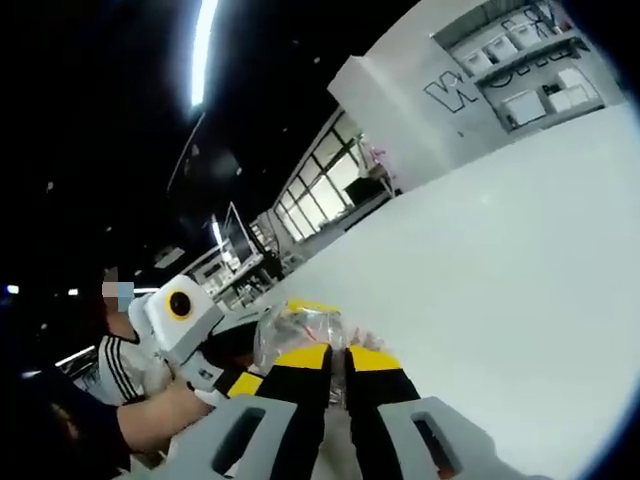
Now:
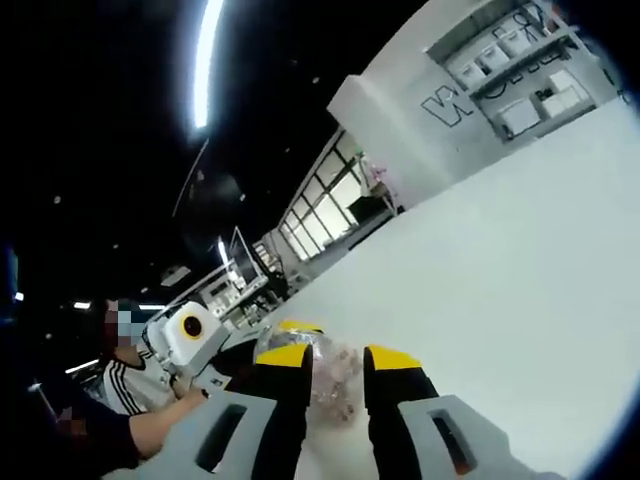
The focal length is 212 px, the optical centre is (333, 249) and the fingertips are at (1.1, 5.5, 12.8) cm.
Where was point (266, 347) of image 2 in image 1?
[271, 330]
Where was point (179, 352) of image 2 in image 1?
[162, 335]
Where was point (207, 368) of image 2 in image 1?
[195, 356]
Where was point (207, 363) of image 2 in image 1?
[195, 349]
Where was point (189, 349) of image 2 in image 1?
[175, 331]
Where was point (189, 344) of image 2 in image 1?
[175, 325]
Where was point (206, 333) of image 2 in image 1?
[196, 313]
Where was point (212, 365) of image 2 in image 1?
[200, 352]
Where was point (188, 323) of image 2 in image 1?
[175, 300]
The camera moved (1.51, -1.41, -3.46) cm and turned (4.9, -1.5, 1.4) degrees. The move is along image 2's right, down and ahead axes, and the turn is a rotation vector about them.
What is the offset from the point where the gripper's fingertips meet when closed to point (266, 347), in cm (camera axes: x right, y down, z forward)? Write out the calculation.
Same point in image 1: (271, 330)
Lens distortion: too large to triangulate
Depth ≈ 14.6 cm
Right of the camera ≈ -5.1 cm
Down from the camera ≈ 7.6 cm
From the fingertips = (right, down, depth) - fingertips = (-5.1, 7.6, 14.6) - (1.1, 5.5, 12.8) = (-6.2, 2.1, 1.8) cm
Is that point where the fingertips would close? no
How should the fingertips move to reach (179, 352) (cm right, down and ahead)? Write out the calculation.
Same point in image 1: (162, 335)
Lens distortion: too large to triangulate
Depth ≈ 14.0 cm
Right of the camera ≈ -14.2 cm
Down from the camera ≈ 9.5 cm
From the fingertips = (right, down, depth) - fingertips = (-14.2, 9.5, 14.0) - (1.1, 5.5, 12.8) = (-15.3, 4.0, 1.2) cm
Is that point where the fingertips would close? no
